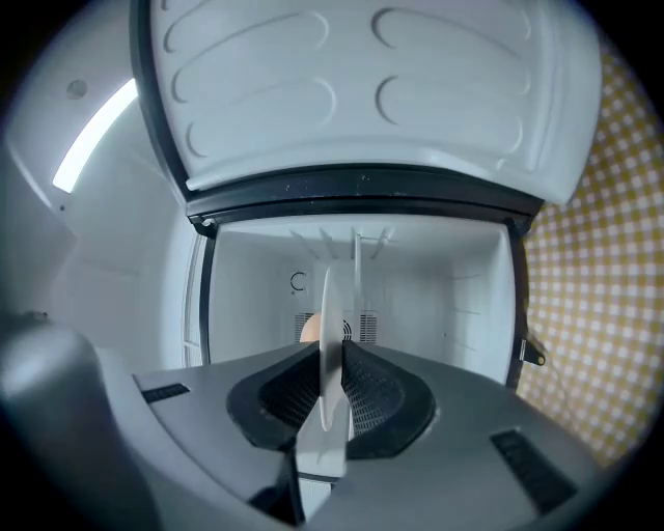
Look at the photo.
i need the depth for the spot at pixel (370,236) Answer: 20.3 centimetres
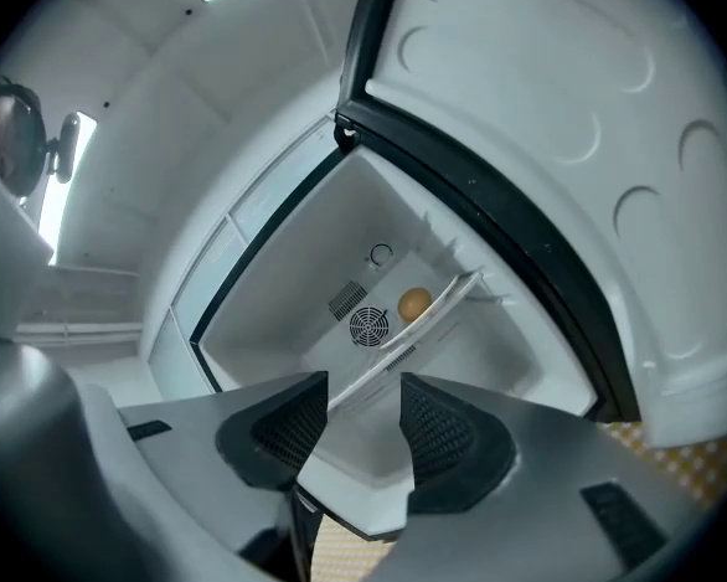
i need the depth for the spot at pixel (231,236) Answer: 117.1 centimetres
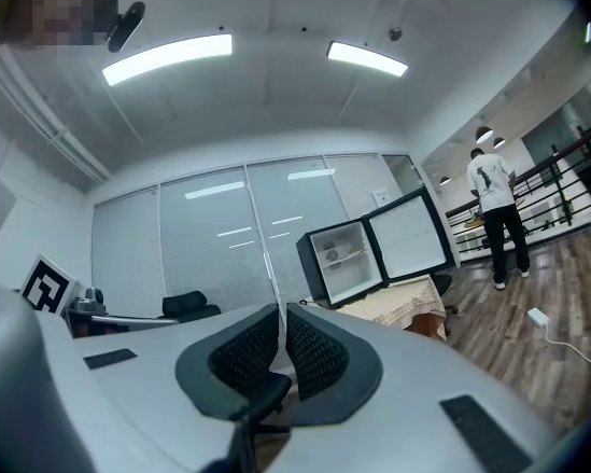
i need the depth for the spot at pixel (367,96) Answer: 235.9 centimetres
